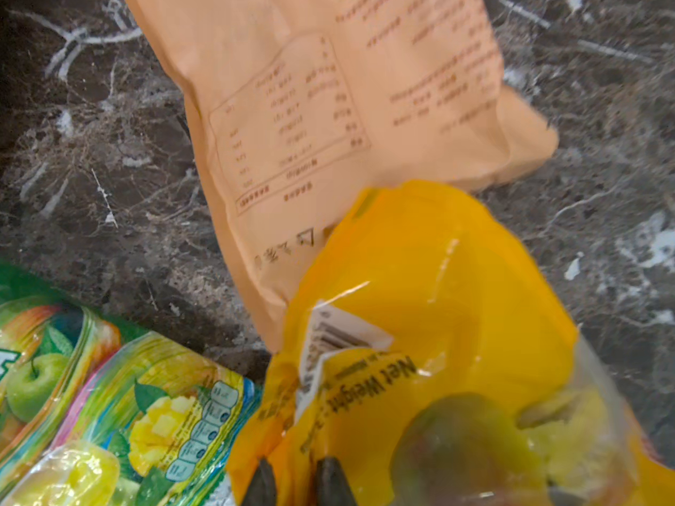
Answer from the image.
1. Would choosing the tan pouch be an error if the request was for whichever of the tan pouch and the green packet at (26, 433) is further right in the image?
no
2. Someone faces the lens and wants the tan pouch. Starting from the green packet at (26, 433), which way should they reach, their right or left?
left
